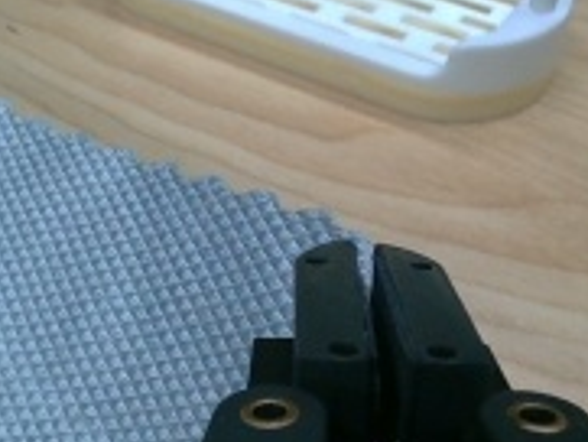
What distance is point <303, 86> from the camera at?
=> The camera is separated from point <303, 86> by 223 mm.
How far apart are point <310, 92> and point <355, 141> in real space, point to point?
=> The Euclidean distance from point <310, 92> to point <355, 141> measures 27 mm.
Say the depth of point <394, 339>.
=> The camera is separated from point <394, 339> by 83 mm.
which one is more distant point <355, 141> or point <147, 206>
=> Between point <355, 141> and point <147, 206>, the greater distance from the camera belongs to point <355, 141>.
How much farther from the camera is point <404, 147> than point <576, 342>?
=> How much farther point <404, 147> is than point <576, 342> from the camera: 48 mm.
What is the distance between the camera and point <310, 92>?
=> From where the picture was taken, point <310, 92> is about 221 mm away.
